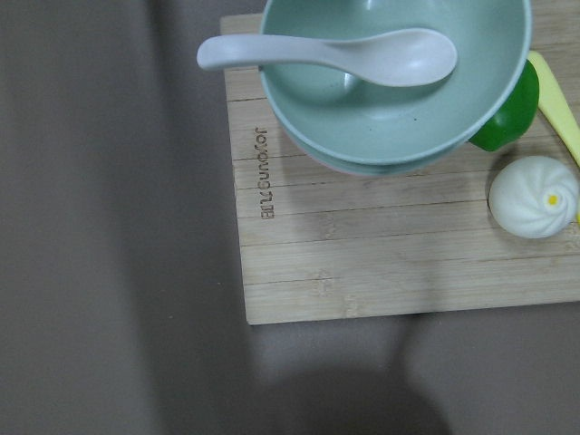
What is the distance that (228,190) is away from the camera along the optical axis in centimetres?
34.1

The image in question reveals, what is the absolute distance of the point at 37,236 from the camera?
349 mm

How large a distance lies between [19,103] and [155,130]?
0.373 ft

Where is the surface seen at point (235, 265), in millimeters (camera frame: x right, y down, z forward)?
(-46, 40, 346)

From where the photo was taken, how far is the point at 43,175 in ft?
1.129

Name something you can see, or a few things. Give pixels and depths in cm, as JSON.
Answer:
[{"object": "spoon", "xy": [390, 82], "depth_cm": 24.4}]

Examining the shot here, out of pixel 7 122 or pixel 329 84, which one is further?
pixel 7 122

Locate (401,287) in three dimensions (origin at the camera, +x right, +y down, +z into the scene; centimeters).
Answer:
(8.6, 5.6, 32.8)

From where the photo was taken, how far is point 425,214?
32.3 centimetres

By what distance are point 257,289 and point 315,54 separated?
184mm

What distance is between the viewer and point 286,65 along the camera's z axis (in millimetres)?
244

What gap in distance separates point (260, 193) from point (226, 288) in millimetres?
87

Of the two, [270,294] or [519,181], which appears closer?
[519,181]

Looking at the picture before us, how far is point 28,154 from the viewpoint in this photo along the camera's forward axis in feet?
1.125

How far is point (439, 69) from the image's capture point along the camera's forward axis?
244mm

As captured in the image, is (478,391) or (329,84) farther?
(478,391)

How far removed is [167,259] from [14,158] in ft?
0.494

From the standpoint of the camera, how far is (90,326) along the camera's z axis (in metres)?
0.354
